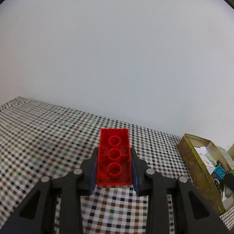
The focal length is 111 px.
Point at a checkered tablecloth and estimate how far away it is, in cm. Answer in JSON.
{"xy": [36, 137], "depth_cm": 21.2}
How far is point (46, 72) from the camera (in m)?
0.326
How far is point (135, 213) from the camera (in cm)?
13.1
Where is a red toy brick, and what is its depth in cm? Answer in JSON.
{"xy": [114, 156], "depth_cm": 11.1}
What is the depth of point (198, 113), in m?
0.355
